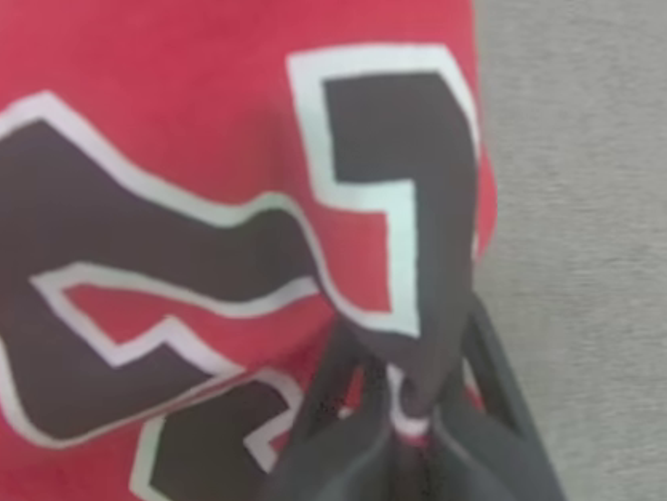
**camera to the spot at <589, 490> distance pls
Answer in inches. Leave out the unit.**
9.3

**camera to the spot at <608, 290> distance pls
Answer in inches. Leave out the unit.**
10.2

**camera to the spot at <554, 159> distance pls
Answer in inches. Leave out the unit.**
10.9

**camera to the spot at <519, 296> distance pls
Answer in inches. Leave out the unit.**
10.0

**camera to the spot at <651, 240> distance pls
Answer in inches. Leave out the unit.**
10.5

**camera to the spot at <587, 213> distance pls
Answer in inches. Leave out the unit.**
10.6

